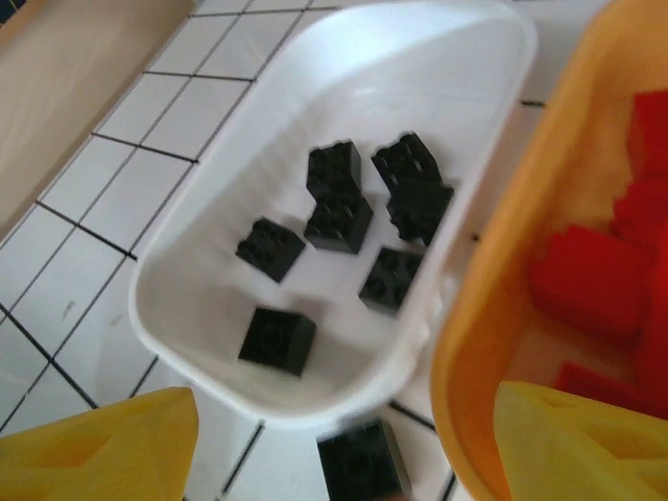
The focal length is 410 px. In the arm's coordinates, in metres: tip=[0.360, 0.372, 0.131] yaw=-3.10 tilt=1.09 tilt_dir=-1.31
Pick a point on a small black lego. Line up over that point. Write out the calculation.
Small black lego: at (360, 459)
Spot straight below the gripper: (443, 464)
Offset right in the picture: about -0.031 m
Offset up in the picture: about 0.002 m
Picture right, in the arm's axes = (cos(yaw), sin(yaw)) = (cos(-3.10), sin(-3.10)) = (-0.999, -0.042)
Picture up, in the arm's axes = (-sin(yaw), cos(yaw)) = (0.042, -0.999)
Move = offset right * picture right + offset up * picture up = -0.031 * (-0.999, -0.042) + 0.002 * (0.042, -0.999) = (0.031, -0.001) m
New position = tip + move = (0.360, 0.372) + (0.031, -0.001) = (0.391, 0.371) m
Distance to move = sqrt(0.031^2 + (-0.001)^2) = 0.031 m
Lined up to begin with (within 0.02 m)? 0.031 >= 0.02, so no
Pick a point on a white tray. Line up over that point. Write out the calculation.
White tray: at (436, 70)
Spot straight below the gripper: (443, 464)
Offset right in the picture: about 0.038 m
Offset up in the picture: about 0.229 m
Picture right, in the arm's axes = (cos(yaw), sin(yaw)) = (cos(-3.10), sin(-3.10)) = (-0.999, -0.042)
Picture up, in the arm's axes = (-sin(yaw), cos(yaw)) = (0.042, -0.999)
Move = offset right * picture right + offset up * picture up = 0.038 * (-0.999, -0.042) + 0.229 * (0.042, -0.999) = (-0.028, -0.230) m
New position = tip + move = (0.360, 0.372) + (-0.028, -0.230) = (0.332, 0.142) m
Distance to move = sqrt((-0.028)^2 + (-0.230)^2) = 0.232 m
Lined up to begin with (within 0.02 m)? 0.232 >= 0.02, so no
